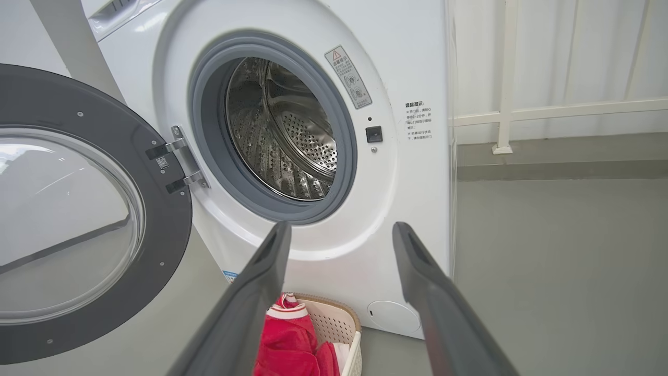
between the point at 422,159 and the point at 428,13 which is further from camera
the point at 422,159
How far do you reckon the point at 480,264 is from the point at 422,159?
19.7 inches
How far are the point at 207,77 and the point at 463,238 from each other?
30.6 inches
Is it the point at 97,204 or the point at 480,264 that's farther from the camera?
the point at 480,264
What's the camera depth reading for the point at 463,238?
30.2 inches
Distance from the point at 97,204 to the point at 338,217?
16.1 inches
